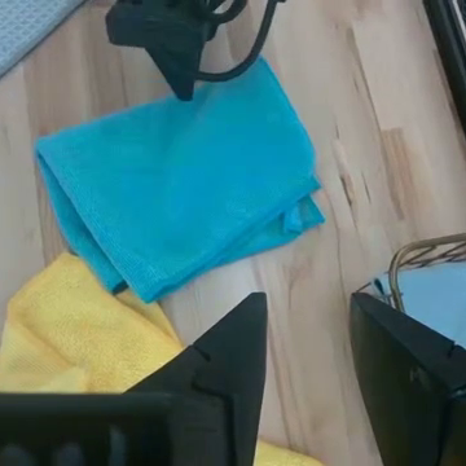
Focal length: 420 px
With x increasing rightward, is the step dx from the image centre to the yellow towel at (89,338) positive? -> no
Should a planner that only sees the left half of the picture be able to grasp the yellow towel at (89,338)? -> yes
